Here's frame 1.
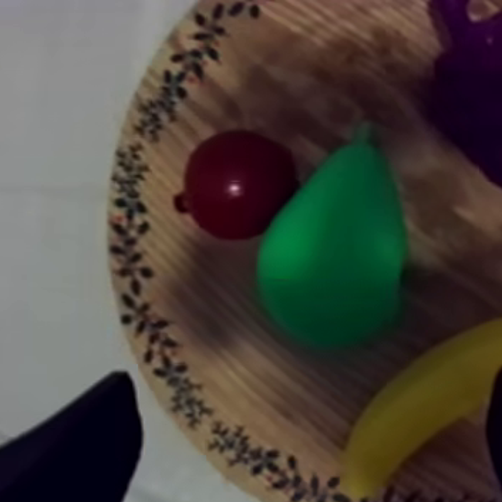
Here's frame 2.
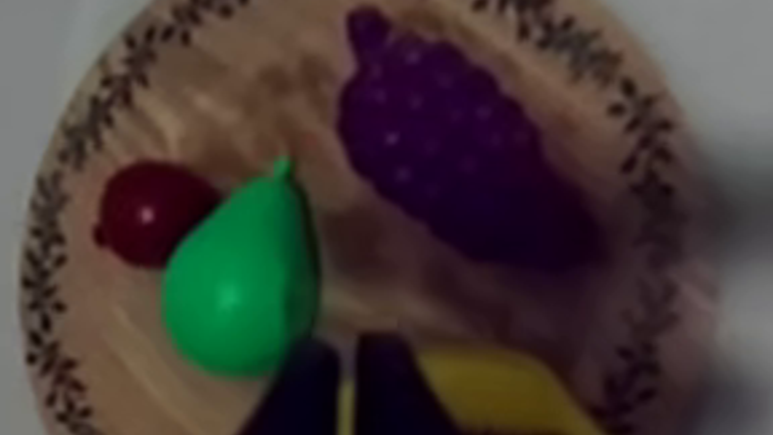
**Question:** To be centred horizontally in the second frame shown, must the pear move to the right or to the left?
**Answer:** right

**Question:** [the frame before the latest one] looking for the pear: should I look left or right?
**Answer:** right

